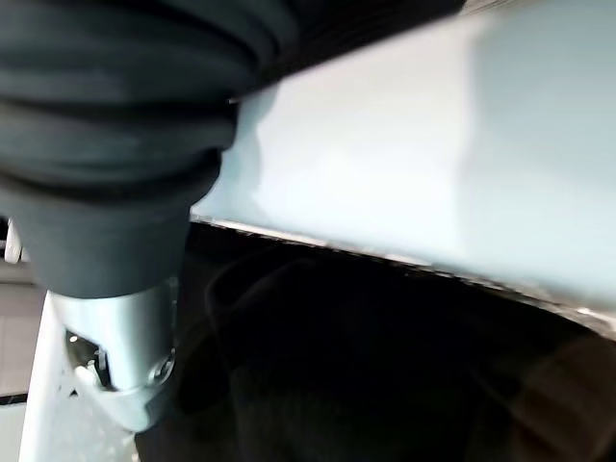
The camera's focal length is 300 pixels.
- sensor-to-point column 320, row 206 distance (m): 0.07
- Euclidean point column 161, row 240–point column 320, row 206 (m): 0.04
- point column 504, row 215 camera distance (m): 0.06
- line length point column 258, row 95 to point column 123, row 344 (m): 0.07
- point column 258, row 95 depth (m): 0.07
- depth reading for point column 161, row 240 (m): 0.07
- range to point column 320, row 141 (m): 0.07
